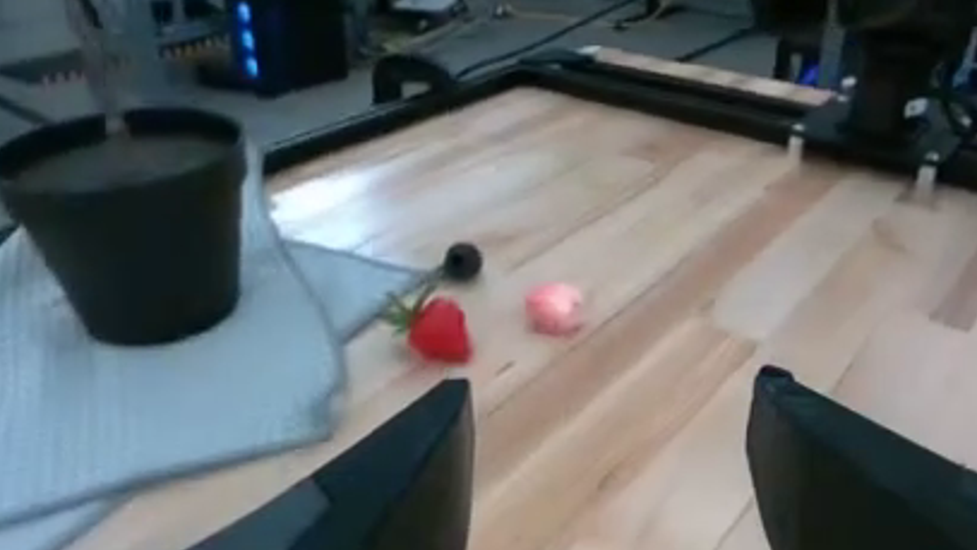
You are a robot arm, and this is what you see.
> How far should I advance the hand so its fingertips are level with the blue-grey cloth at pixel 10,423?
0.214 metres.
> If we only count the gripper's forward direction, how far is the strawberry at pixel 426,318 from the fingertips?
0.279 metres.
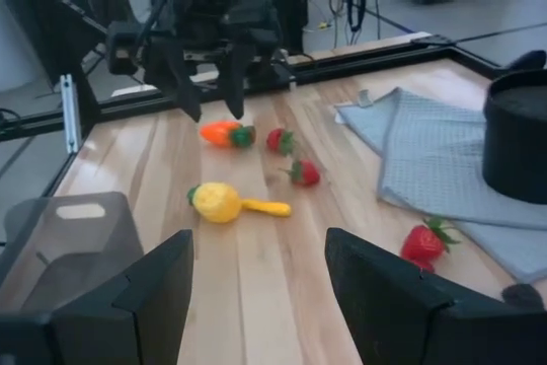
> How far should I advance the hand so its fingertips are level with the orange carrot?
0.402 metres.
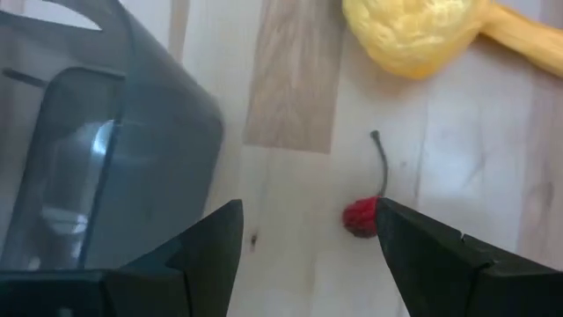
> How far should I advance the hand so its fingertips are level with the dark stem?
0.040 metres.
